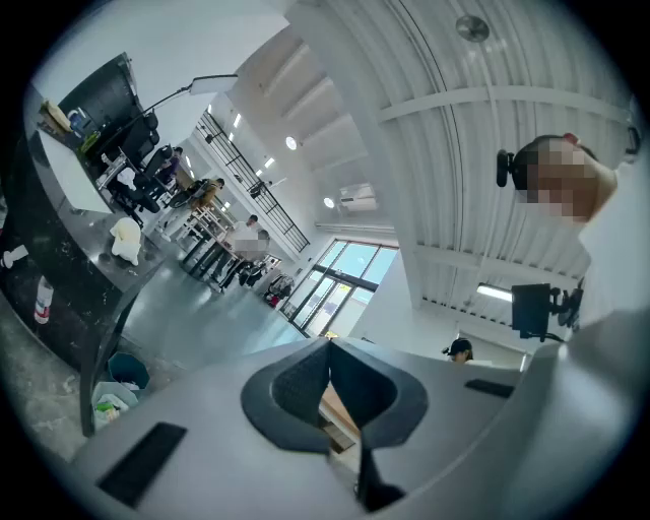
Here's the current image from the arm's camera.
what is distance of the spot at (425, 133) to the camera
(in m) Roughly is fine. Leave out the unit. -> 1.1
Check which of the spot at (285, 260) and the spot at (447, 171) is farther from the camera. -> spot at (285, 260)
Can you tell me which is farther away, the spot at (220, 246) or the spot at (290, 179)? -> spot at (290, 179)
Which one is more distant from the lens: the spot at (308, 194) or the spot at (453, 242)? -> spot at (308, 194)
